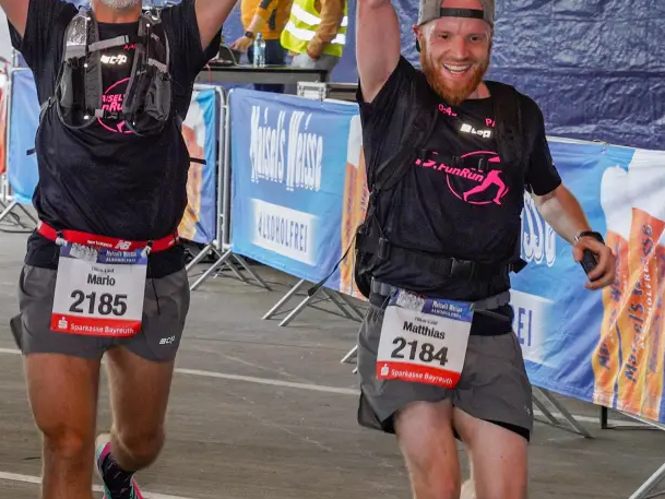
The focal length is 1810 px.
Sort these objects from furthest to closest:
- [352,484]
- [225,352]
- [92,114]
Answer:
[225,352]
[352,484]
[92,114]

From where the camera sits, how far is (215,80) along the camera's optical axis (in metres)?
13.9

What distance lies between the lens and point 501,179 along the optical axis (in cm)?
498

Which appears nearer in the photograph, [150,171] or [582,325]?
[150,171]

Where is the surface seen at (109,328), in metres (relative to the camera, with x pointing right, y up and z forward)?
(-0.60, -0.21, 4.85)

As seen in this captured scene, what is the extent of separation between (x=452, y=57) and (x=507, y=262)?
585mm

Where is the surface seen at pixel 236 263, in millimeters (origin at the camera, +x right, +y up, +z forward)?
(-714, -106, 13457)

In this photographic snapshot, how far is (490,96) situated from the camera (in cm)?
511

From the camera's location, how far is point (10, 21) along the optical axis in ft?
17.1

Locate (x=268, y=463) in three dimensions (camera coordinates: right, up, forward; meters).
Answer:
(-0.27, -0.90, 7.64)

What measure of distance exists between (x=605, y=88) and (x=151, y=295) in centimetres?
1775

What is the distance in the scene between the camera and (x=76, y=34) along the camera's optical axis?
4879 millimetres

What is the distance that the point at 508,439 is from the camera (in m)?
4.98

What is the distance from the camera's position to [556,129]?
22434mm

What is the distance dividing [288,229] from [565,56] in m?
11.4

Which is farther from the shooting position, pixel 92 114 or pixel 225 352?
pixel 225 352

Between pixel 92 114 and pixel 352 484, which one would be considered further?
pixel 352 484

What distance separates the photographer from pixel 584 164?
827 cm

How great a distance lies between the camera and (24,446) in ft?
25.0

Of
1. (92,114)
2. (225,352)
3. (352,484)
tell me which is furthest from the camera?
(225,352)

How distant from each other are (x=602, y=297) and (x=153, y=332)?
3.52 metres

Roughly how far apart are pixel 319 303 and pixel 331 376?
2.37 metres

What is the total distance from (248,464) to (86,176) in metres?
2.99
